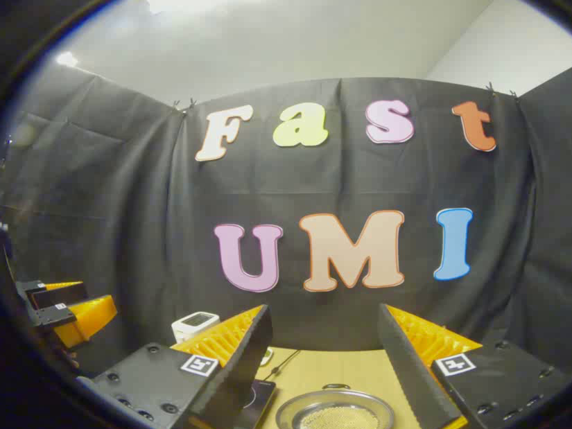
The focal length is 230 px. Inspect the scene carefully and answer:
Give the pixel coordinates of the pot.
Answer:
(334, 420)

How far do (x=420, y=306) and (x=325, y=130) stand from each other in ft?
2.85

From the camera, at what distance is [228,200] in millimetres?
885

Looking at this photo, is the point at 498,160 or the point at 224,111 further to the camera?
the point at 224,111

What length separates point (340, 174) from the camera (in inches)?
30.69

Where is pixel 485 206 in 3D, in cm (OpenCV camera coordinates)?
(76.8, -3.7, 60.8)

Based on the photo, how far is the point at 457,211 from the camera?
643mm

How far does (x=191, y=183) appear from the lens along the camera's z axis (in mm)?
919

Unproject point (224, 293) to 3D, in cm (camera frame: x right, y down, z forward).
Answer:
(-26.7, 36.8, 85.6)

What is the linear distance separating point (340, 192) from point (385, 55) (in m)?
1.96

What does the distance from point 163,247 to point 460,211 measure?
1245 millimetres

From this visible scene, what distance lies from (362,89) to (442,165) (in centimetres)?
50.6

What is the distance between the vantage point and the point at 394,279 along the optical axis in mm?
694

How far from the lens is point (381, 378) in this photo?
0.49 metres

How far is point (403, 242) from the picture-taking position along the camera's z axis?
27.38 inches

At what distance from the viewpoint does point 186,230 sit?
2.970 ft
